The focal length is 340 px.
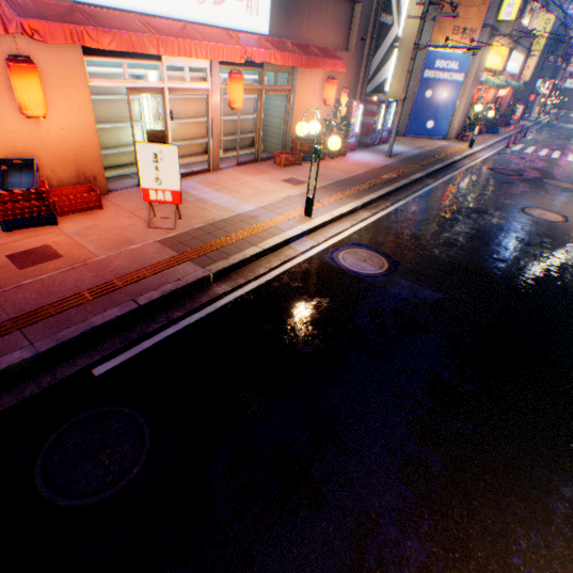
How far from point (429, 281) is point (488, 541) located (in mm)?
4646

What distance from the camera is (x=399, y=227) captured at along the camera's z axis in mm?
9204

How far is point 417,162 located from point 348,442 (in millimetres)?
14508

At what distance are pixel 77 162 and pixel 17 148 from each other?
115 centimetres

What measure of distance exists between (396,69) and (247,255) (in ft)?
61.7

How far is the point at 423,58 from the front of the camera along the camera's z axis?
742 inches

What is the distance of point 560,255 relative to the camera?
8.71 meters

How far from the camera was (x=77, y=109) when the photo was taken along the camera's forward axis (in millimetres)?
7244

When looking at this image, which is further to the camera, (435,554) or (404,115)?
(404,115)

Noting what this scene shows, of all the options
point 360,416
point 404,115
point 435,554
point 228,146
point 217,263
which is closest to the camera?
point 435,554

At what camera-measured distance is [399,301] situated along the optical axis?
6.24m

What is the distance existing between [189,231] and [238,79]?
5026 millimetres

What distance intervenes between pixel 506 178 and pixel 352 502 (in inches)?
647

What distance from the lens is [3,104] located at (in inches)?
247

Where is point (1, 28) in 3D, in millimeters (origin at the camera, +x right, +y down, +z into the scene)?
(-4905, -4448, 5709)

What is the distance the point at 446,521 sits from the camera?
10.6 ft

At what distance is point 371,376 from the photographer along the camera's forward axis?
183 inches

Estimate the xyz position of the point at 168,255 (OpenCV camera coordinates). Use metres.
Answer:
(-2.23, -0.59, 6.35)

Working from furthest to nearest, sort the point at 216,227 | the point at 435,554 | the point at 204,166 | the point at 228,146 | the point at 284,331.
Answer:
the point at 228,146 → the point at 204,166 → the point at 216,227 → the point at 284,331 → the point at 435,554

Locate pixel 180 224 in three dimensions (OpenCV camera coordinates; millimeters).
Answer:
(-2365, -1391, 7540)

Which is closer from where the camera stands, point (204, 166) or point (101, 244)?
point (101, 244)

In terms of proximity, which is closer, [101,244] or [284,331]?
[284,331]

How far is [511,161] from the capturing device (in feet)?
61.5
